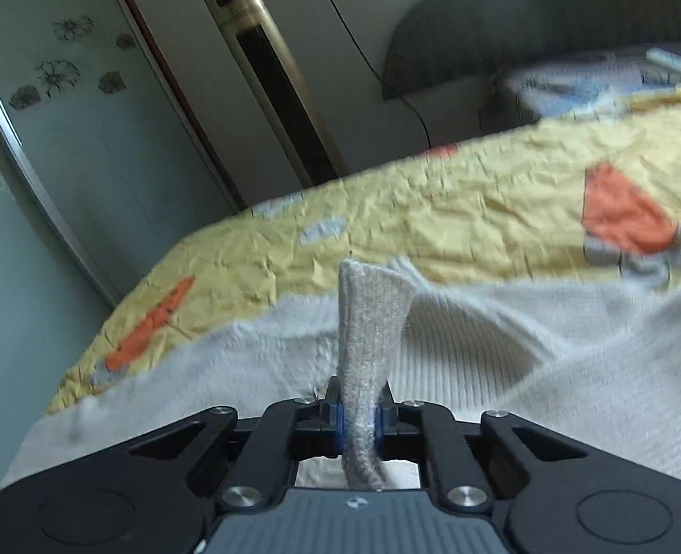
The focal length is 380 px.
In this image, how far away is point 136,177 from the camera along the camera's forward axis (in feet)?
3.898

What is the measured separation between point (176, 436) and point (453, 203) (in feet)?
1.351

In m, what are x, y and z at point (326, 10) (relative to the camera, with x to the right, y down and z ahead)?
(-0.058, -0.902, 1.066)

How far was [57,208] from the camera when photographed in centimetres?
87.7

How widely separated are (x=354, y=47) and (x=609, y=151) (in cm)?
101.3

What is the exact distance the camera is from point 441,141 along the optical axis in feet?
4.160

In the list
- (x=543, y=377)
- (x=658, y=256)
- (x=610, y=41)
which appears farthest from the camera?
(x=610, y=41)

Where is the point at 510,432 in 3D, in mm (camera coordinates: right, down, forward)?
(38, 35, 75)

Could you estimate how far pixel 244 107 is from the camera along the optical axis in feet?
4.652

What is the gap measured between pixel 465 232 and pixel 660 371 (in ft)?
0.804

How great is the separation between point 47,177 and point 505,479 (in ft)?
4.043

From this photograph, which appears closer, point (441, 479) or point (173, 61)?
point (441, 479)

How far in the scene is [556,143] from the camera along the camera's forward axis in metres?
0.458

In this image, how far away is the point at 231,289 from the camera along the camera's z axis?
49.6cm

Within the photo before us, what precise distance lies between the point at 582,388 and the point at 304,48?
1.336 metres

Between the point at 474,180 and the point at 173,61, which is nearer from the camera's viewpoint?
the point at 474,180

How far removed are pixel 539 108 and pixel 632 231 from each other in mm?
591

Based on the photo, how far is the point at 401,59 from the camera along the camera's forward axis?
1.125 meters

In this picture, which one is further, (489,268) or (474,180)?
(474,180)

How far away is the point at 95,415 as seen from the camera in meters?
0.376

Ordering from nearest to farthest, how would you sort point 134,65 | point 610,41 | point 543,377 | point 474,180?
point 543,377
point 474,180
point 610,41
point 134,65

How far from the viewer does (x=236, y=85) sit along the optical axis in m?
1.366

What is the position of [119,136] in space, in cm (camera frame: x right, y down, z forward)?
(-78.6, -50.4, 112.9)
